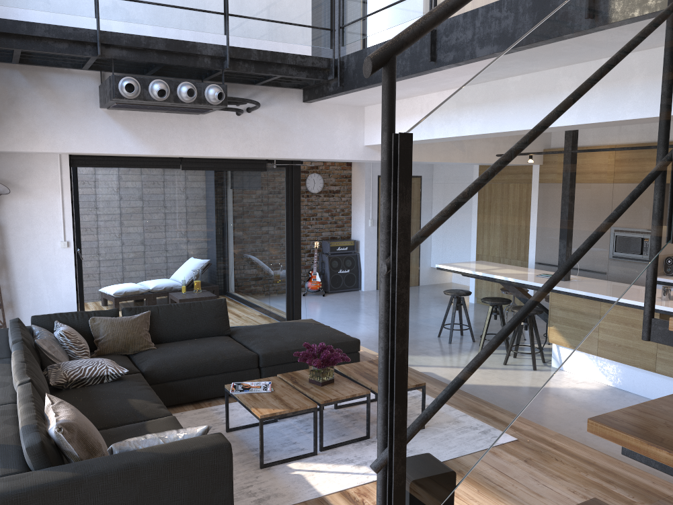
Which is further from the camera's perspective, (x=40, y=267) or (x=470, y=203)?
(x=40, y=267)

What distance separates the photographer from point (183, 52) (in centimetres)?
519

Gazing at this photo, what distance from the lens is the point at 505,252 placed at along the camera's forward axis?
45.3 inches

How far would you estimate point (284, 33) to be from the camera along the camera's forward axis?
5622mm

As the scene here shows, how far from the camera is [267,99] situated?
640 cm

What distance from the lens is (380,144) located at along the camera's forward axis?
681 centimetres

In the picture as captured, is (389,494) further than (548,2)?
No

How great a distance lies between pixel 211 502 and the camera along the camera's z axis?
8.98ft

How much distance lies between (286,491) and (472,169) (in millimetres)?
2856

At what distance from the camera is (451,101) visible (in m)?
1.05

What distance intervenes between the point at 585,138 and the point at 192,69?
500cm

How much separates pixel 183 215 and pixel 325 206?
4.30 metres

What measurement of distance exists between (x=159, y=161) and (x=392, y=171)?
5.72m

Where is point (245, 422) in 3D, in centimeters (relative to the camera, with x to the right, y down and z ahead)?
(-68, 127, 442)

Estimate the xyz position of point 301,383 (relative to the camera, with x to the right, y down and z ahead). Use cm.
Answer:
(-25, 94, 425)

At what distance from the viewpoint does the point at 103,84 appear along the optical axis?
17.5ft

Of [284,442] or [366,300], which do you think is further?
[366,300]

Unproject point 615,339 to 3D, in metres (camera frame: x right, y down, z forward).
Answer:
(2.68, 0.84, 5.72)

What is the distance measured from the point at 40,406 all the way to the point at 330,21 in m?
4.39

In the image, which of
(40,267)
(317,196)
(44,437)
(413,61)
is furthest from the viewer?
(317,196)

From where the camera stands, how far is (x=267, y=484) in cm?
351

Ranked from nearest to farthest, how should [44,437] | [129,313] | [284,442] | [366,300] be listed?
1. [44,437]
2. [284,442]
3. [129,313]
4. [366,300]

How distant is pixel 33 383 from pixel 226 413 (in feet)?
4.47
